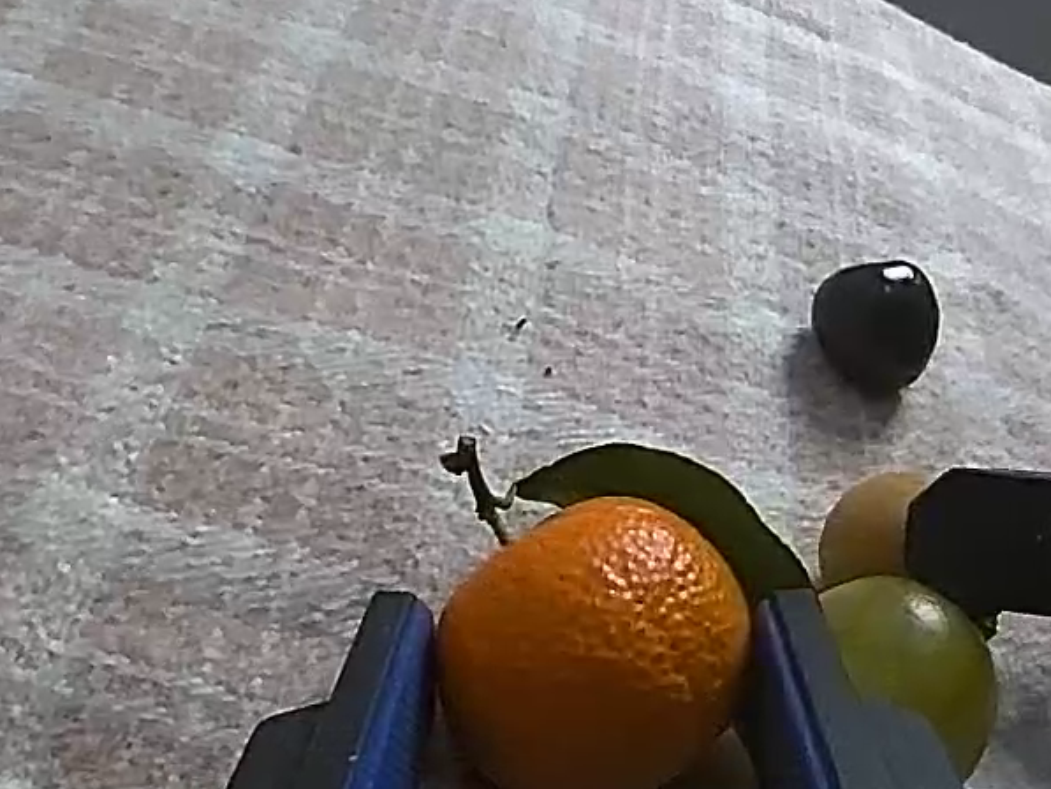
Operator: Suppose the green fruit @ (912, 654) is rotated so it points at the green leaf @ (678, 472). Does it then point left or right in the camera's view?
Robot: Left.
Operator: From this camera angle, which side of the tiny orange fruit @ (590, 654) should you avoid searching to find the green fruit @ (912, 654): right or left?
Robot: Left.
